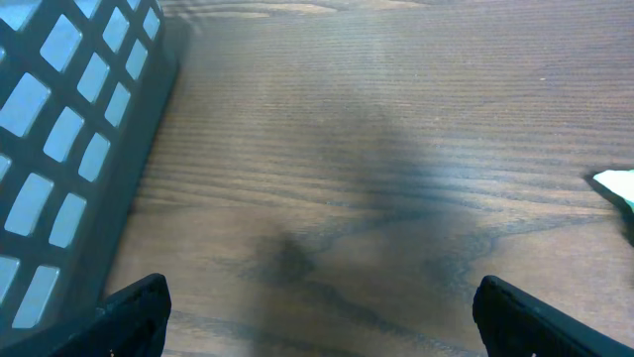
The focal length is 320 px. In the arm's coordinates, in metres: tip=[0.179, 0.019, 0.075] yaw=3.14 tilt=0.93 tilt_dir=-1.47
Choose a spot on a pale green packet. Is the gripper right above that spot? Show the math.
Pale green packet: pixel (617, 179)
Going straight down, the gripper lands at: (337, 313)
Error right in the image ≈ 0.156 m
Error up in the image ≈ 0.066 m
Image right, in the arm's axes = (cos(yaw), sin(yaw)) = (cos(3.14), sin(3.14)) = (-1.000, 0.002)
Image up, in the arm's axes = (-sin(yaw), cos(yaw)) = (-0.002, -1.000)
Move = error right × image right + error up × image up = 0.156 × (-1.000, 0.002) + 0.066 × (-0.002, -1.000) = (-0.156, -0.066) m
Target = tip + move = (0.179, 0.019) + (-0.156, -0.066) = (0.023, -0.047) m
Distance to move = √((-0.156)² + (-0.066)²) = 0.169 m
Lined up (within 0.02 m)? 0.169 ≥ 0.02, so no
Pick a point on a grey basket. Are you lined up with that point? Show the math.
Grey basket: pixel (89, 63)
Going straight down, the gripper lands at: (337, 313)
Error right in the image ≈ -0.119 m
Error up in the image ≈ 0.112 m
Image right, in the arm's axes = (cos(yaw), sin(yaw)) = (cos(3.14), sin(3.14)) = (-1.000, 0.002)
Image up, in the arm's axes = (-sin(yaw), cos(yaw)) = (-0.002, -1.000)
Move = error right × image right + error up × image up = -0.119 × (-1.000, 0.002) + 0.112 × (-0.002, -1.000) = (0.119, -0.112) m
Target = tip + move = (0.179, 0.019) + (0.119, -0.112) = (0.298, -0.093) m
Distance to move = √(0.119² + (-0.112)²) = 0.163 m
Lined up (within 0.02 m)? 0.163 ≥ 0.02, so no
